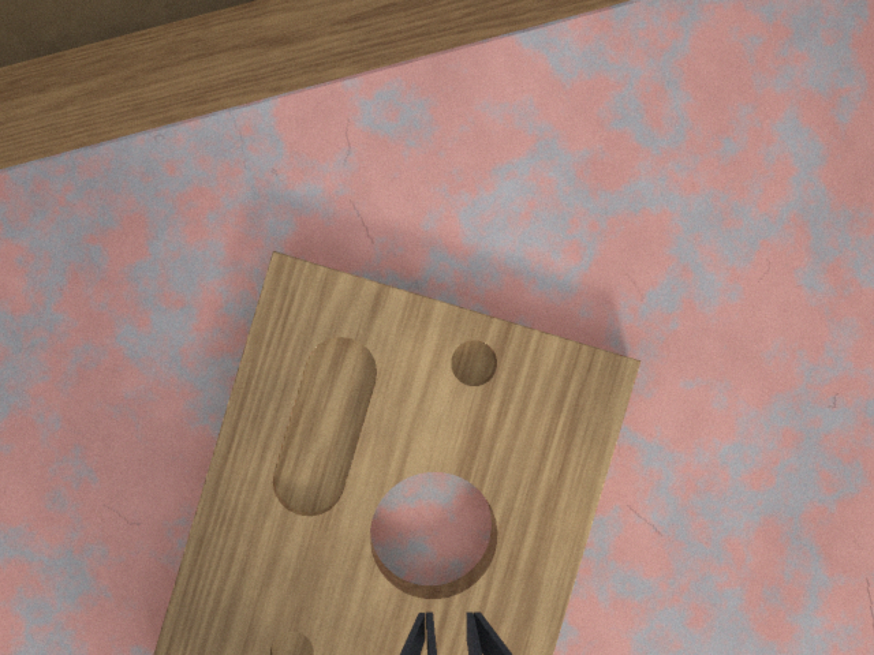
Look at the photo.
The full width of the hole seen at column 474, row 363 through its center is 17 mm.
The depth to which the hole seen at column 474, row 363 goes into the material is 6 mm.
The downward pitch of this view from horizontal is 84°.
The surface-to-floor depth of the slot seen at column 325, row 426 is 5 mm.
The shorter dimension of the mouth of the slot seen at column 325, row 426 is 27 mm.
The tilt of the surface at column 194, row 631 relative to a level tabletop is 0°.
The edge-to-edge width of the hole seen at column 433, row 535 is 48 mm.
